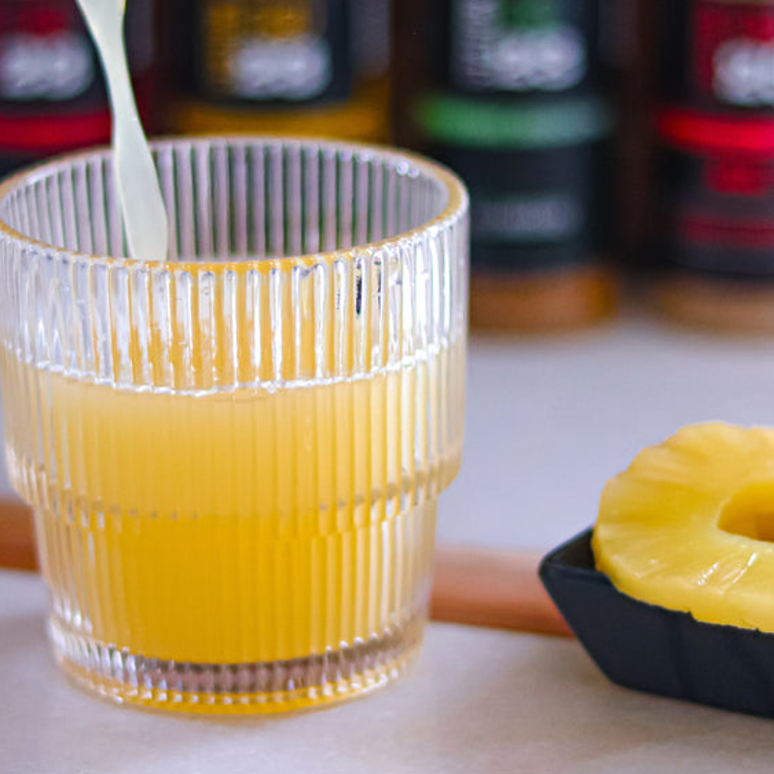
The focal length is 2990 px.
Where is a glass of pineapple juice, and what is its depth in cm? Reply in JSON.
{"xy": [233, 415], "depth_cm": 53.4}
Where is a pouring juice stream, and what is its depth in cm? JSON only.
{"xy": [102, 17], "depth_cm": 57.6}
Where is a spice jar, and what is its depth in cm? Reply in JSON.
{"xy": [762, 61], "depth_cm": 73.1}
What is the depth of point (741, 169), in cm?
74.1
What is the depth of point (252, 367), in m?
0.534
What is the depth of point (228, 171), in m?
0.601
